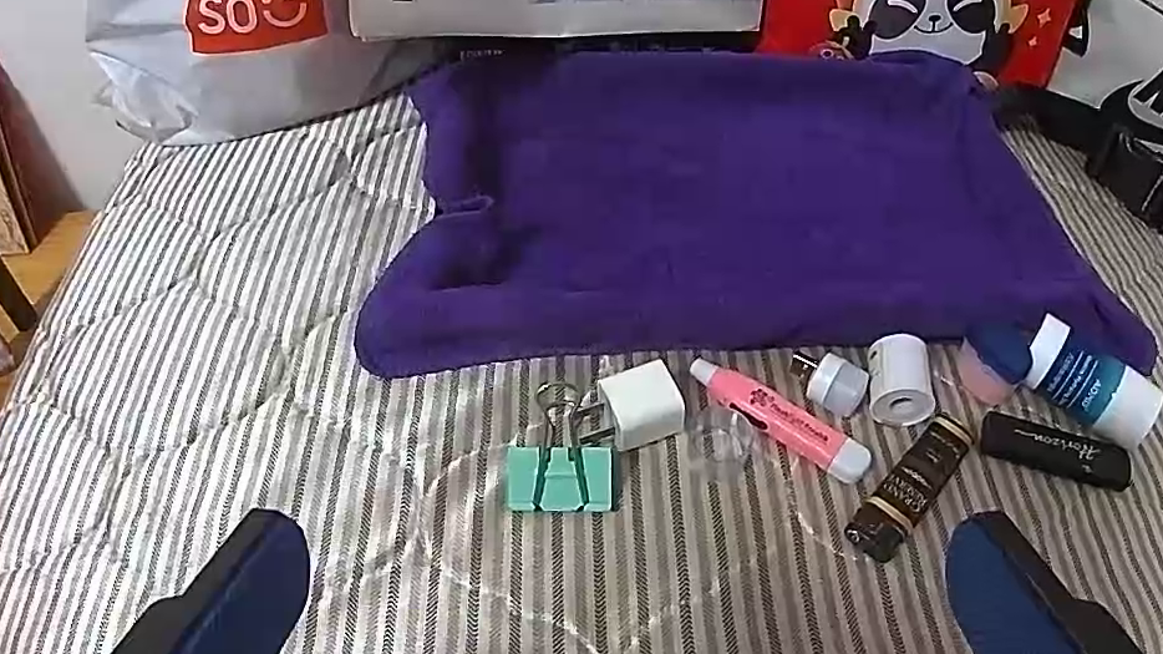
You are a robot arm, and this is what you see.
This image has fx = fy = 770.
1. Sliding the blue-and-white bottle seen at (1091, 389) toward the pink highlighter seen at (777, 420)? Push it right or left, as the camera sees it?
Left.
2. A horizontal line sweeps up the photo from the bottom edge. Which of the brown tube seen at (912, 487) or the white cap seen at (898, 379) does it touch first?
The brown tube.
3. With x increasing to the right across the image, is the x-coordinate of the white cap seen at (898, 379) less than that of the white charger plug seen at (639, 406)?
No.
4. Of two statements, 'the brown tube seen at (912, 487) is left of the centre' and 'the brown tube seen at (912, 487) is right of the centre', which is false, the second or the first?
The first.
